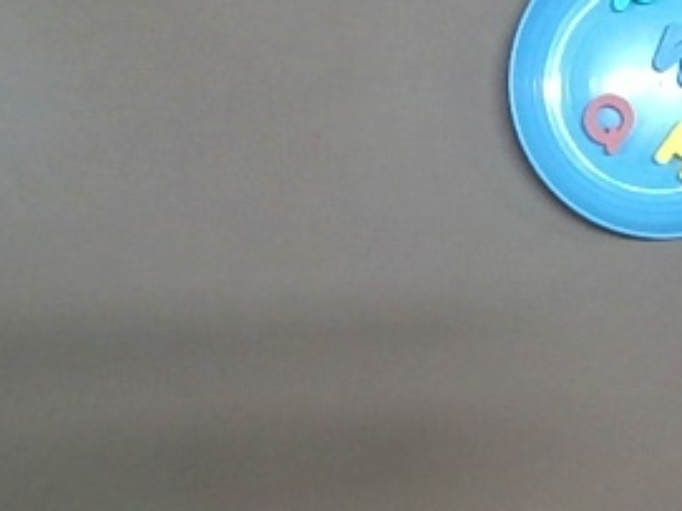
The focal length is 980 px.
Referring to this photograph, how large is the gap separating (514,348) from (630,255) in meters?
0.099

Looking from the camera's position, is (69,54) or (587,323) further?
(69,54)

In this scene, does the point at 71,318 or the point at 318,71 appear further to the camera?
the point at 71,318

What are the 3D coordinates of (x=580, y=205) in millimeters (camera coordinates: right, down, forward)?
(152, -32, 605)

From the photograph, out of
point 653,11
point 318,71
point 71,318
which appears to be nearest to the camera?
point 653,11

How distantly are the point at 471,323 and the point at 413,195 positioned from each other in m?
0.093

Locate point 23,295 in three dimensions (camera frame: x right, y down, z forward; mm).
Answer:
(-208, 27, 703)

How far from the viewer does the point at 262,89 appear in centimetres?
66.0

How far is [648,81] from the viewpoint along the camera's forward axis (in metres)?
0.605

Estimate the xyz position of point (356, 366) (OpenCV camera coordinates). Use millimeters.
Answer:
(12, 74, 664)

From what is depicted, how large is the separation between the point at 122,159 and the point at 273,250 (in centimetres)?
11.7

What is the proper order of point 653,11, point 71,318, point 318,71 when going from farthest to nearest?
1. point 71,318
2. point 318,71
3. point 653,11

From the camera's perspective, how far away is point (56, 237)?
2.280 ft

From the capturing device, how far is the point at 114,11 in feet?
2.211

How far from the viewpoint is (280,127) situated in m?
0.659

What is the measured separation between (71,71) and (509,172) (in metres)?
0.297

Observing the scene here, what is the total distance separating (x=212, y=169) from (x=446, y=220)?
6.24 inches

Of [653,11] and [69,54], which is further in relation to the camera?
[69,54]

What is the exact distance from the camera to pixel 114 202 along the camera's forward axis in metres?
0.685

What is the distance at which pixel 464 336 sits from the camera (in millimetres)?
648

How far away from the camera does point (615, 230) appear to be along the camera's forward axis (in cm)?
60.1

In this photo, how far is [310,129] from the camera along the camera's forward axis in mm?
656

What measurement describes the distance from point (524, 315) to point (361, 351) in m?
0.112
